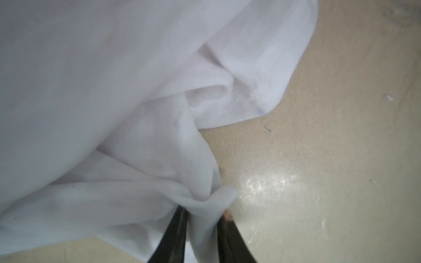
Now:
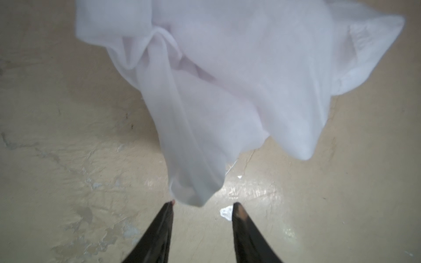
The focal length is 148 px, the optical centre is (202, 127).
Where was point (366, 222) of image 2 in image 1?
out of view
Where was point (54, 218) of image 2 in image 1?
out of view
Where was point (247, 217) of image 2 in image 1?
on the gripper
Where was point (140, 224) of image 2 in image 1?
out of view
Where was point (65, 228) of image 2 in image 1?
out of view
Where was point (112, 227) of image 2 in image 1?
out of view
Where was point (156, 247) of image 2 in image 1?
on the gripper
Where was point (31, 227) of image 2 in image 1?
out of view
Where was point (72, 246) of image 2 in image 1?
out of view
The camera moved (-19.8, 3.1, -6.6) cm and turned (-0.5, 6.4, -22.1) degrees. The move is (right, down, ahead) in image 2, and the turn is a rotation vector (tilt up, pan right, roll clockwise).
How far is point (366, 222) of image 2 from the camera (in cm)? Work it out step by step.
Match in image 1: out of view, so can't triangulate
Depth ≈ 18.4 cm
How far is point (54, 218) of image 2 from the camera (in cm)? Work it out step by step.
Match in image 1: out of view, so can't triangulate
Depth ≈ 15.8 cm
